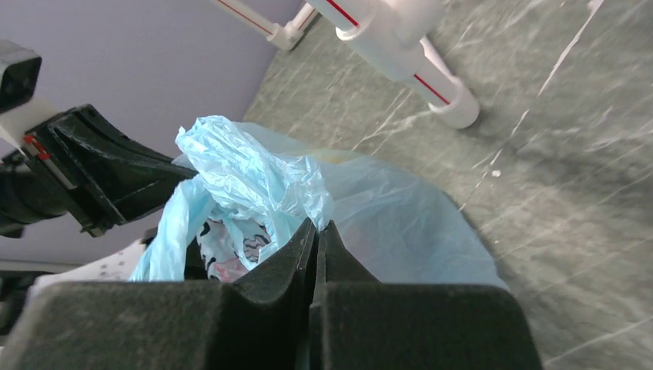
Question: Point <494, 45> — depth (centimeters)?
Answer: approx. 33.1 cm

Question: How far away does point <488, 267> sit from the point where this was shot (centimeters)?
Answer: approx. 27.6 cm

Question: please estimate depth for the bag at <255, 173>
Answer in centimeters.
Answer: approx. 17.5 cm

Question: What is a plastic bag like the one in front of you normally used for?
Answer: Carrying

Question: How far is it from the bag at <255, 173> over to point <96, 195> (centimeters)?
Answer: approx. 18.6 cm

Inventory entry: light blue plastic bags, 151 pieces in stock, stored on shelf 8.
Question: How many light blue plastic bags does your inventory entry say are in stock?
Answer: 151 pieces

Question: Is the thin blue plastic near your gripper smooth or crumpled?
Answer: Crumpled

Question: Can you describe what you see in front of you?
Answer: A light blue plastic bag hangs in front of my dark gripper, with another black gripper-like device at its left side. Behind it is a grey floor with pale, marble-like veins, and white tubular parts with red stripes are at the top.

